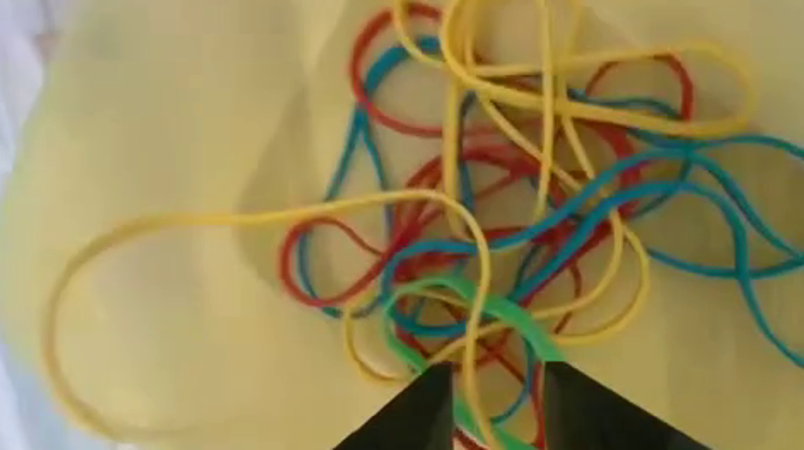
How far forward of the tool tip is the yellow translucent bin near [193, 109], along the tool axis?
About 2.6 in.
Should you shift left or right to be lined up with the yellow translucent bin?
Left.
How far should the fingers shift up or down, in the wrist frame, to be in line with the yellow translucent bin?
Up: 2.0 in.
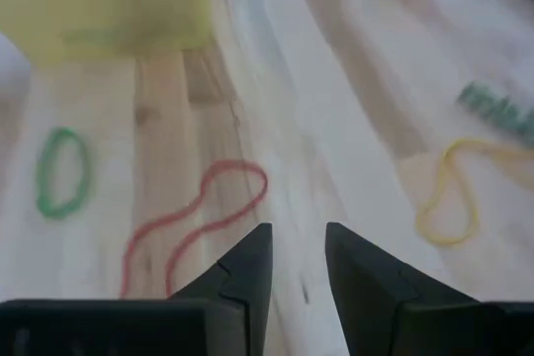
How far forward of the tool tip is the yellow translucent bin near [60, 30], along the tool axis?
About 7.7 in.
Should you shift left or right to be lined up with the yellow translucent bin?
Left.
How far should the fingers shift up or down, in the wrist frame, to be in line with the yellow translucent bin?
Up: 3.1 in.
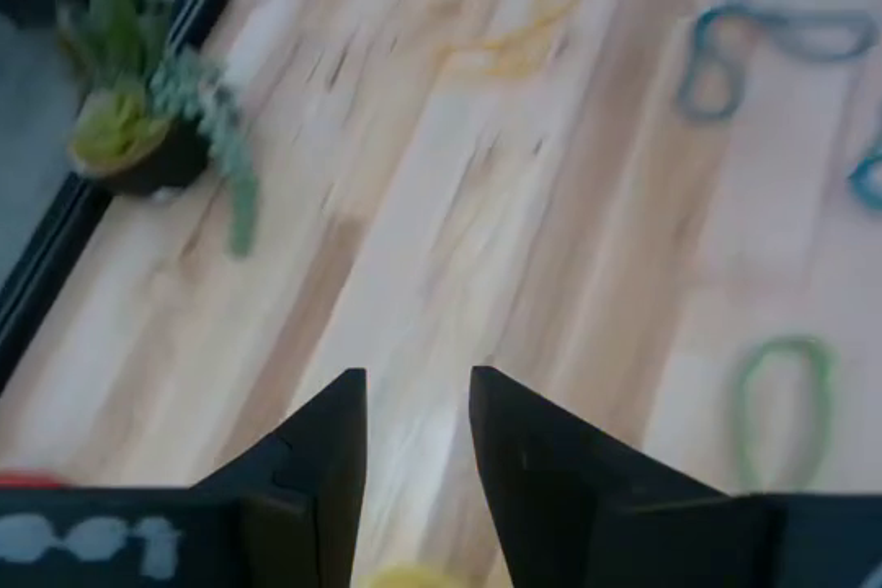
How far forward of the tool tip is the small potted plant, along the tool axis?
About 10.2 in.
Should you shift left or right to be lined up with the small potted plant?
Left.
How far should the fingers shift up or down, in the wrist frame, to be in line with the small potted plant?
Up: 1.9 in.
